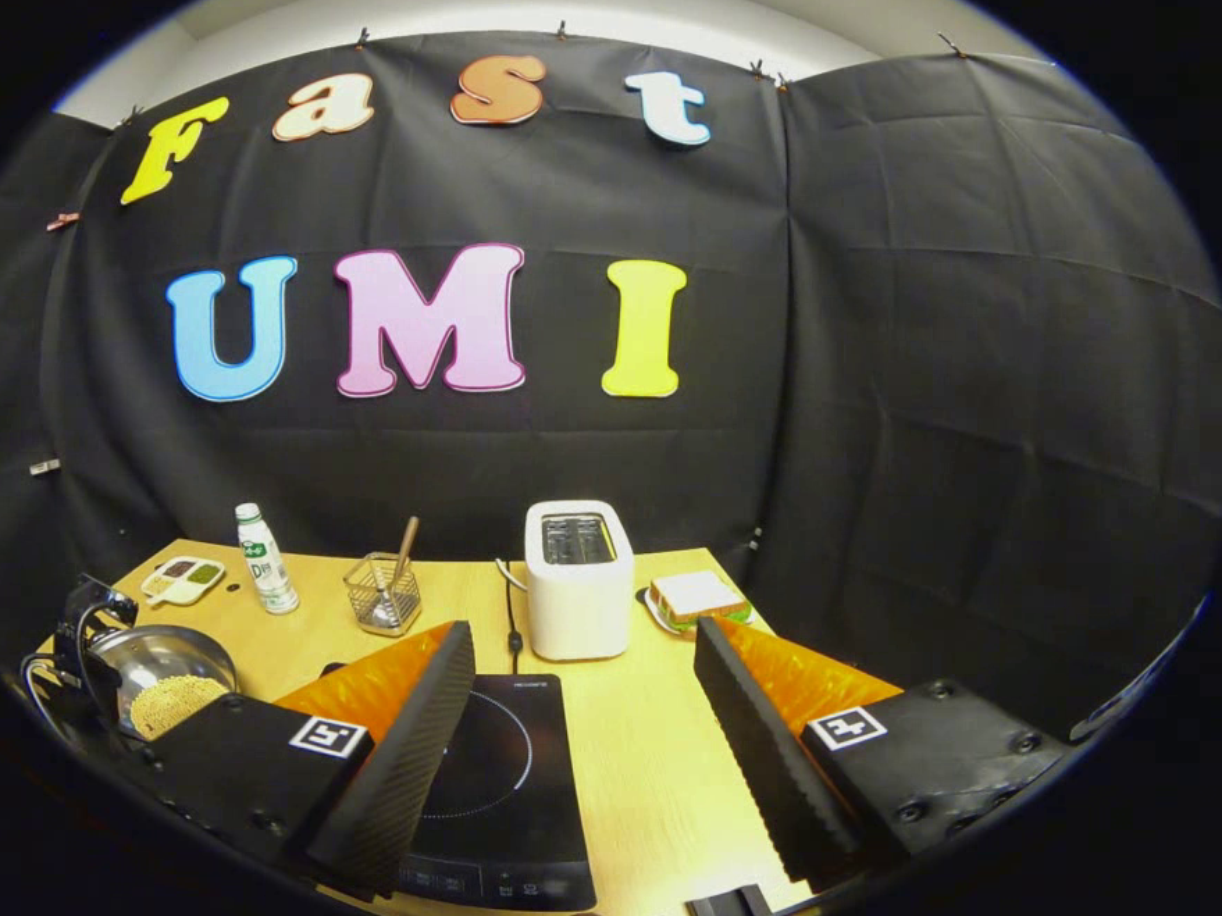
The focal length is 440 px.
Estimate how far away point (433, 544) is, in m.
0.901
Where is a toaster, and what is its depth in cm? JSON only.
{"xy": [577, 578], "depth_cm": 46.6}
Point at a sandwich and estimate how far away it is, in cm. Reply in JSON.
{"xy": [695, 599], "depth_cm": 55.6}
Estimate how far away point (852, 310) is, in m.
0.800
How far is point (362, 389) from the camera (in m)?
0.789
